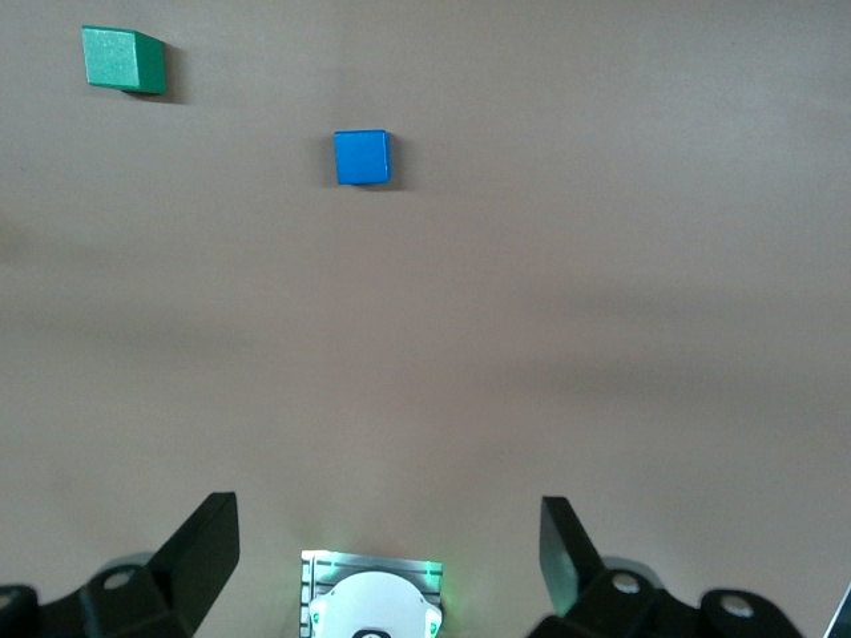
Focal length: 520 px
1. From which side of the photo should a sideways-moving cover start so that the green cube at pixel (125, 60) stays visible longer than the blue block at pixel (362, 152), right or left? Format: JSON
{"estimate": "right"}
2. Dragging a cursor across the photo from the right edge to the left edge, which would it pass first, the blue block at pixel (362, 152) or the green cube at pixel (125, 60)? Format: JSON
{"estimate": "the blue block"}
